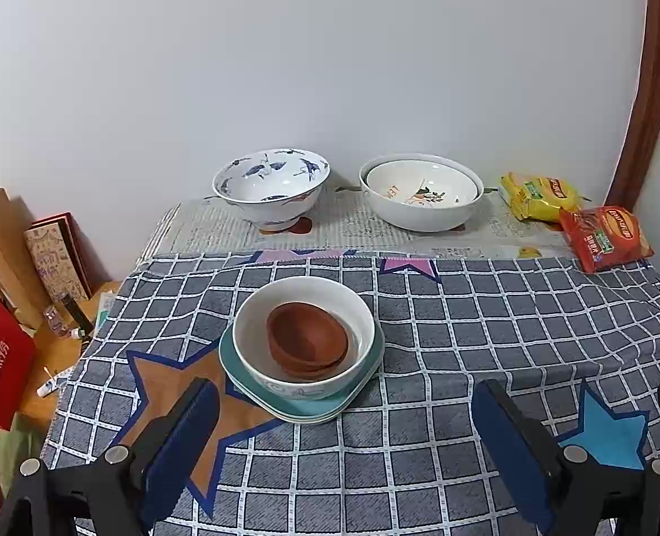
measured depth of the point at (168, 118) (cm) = 53
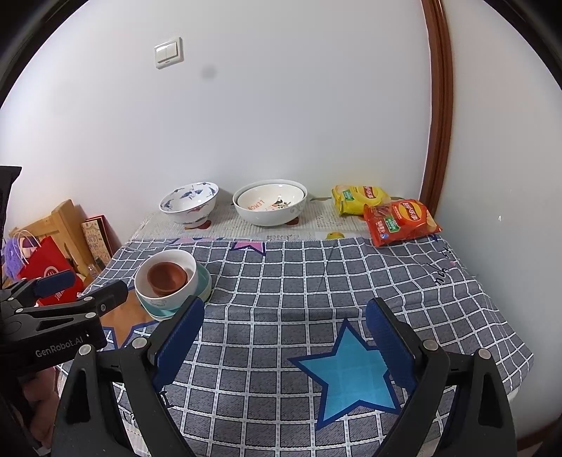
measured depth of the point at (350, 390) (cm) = 23
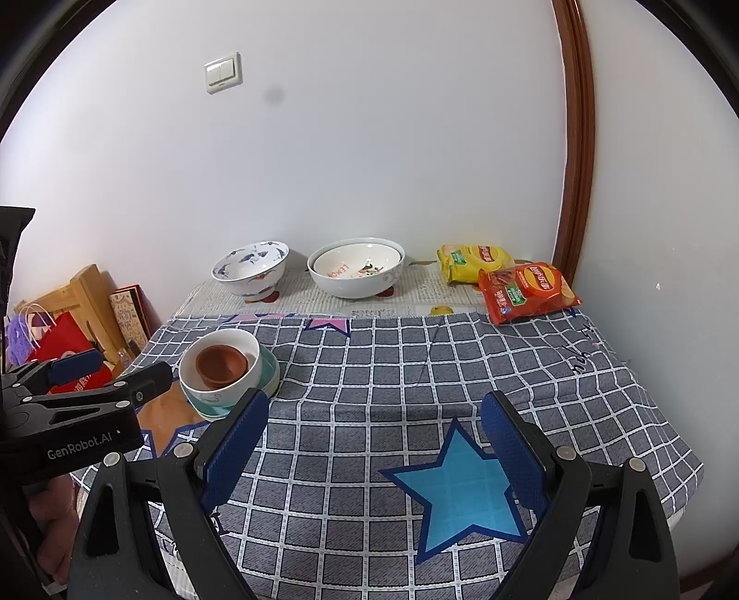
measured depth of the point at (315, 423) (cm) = 32
